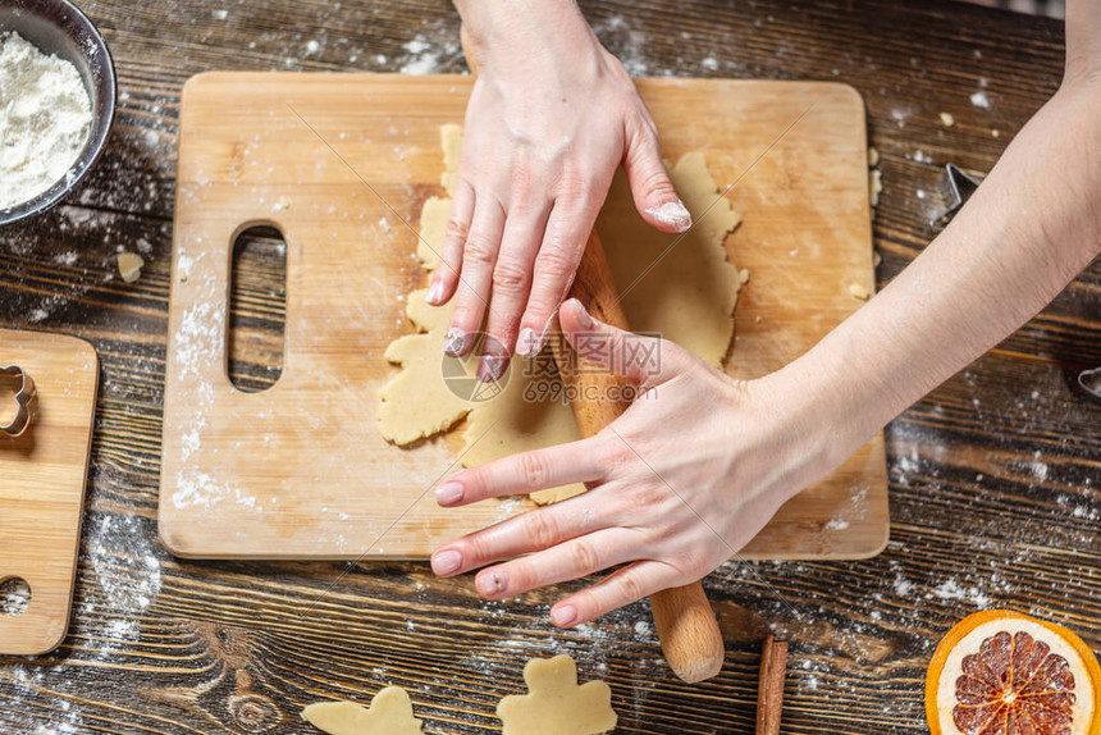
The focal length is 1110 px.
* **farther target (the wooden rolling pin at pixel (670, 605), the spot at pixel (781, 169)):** The spot at pixel (781, 169).
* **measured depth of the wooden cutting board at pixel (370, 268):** 545 mm.
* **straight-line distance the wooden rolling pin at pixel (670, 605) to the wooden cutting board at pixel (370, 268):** 217 mm.
